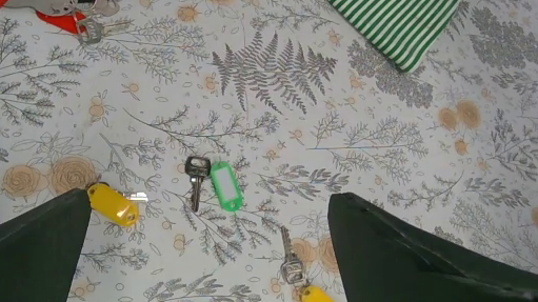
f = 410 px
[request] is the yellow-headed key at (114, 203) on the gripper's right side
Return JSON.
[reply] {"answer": false}
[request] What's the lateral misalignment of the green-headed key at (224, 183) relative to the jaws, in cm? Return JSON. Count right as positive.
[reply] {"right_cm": 1.1}
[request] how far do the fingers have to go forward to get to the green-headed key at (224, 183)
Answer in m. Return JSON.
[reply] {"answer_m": 0.143}
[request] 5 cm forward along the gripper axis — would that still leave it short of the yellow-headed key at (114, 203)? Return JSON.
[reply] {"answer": true}
